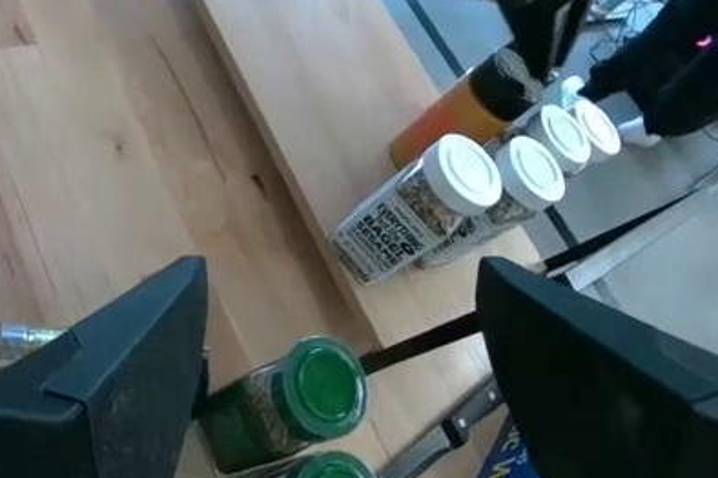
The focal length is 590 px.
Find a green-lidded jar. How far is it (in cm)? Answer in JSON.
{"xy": [292, 405], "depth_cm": 25.1}
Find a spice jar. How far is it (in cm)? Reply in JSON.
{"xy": [527, 166], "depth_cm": 34.7}
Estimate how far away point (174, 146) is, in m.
0.42
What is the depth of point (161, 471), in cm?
8.2
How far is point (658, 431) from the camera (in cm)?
6.1
